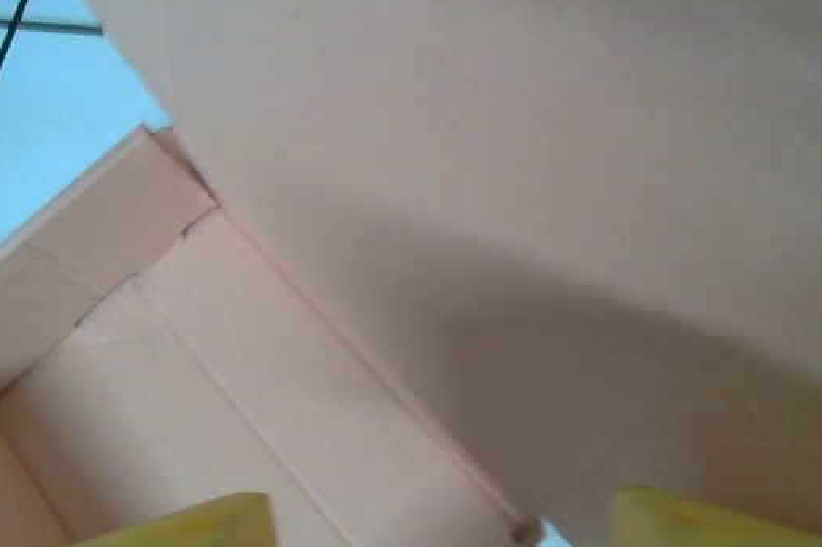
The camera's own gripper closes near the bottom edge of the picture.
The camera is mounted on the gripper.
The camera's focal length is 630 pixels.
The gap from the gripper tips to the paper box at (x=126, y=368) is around 15 cm.
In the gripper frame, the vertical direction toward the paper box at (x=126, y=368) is down.
